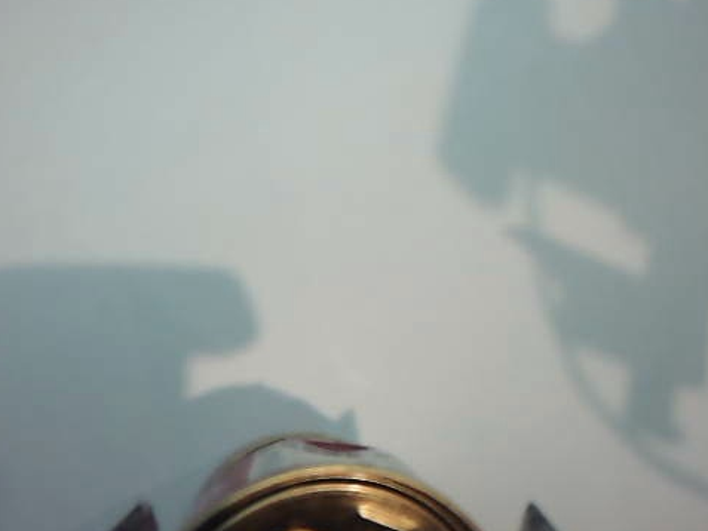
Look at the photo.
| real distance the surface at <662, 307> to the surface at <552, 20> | 121 mm |
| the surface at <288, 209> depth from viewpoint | 224 mm |
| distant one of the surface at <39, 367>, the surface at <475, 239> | The surface at <475, 239> |
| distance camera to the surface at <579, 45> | 265 mm |
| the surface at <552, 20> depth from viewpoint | 264 mm |
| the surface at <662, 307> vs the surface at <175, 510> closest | The surface at <175, 510> |
